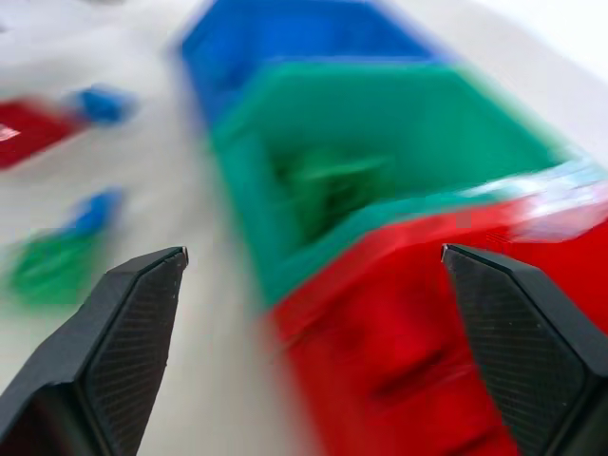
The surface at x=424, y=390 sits 5.3 inches from the camera.
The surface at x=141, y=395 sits 2.8 inches from the camera.
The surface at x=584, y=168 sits 7.7 inches from the camera.
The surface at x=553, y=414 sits 2.4 inches from the camera.
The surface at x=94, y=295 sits 2.7 inches from the camera.
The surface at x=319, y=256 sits 6.0 inches from the camera.
